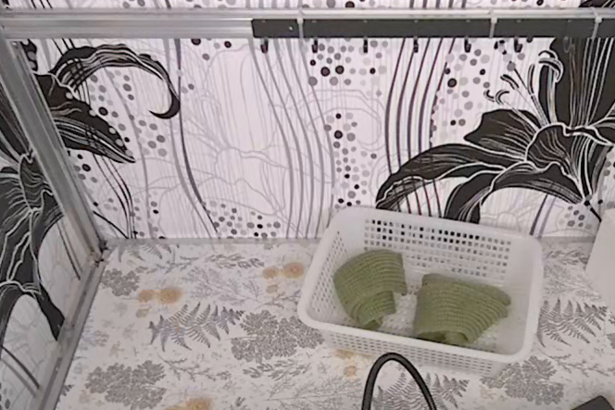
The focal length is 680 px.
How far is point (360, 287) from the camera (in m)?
1.075
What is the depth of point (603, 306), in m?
1.137
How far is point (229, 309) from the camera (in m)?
1.136
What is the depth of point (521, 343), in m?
0.967
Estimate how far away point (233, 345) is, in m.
1.089
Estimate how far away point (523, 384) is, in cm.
104.4
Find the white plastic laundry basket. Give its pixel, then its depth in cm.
(473, 290), 105.3 cm
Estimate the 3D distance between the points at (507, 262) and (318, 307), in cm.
32.6
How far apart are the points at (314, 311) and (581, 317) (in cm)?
44.2
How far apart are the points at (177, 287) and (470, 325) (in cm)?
51.5
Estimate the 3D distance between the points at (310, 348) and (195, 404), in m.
0.197
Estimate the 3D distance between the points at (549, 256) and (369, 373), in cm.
57.9
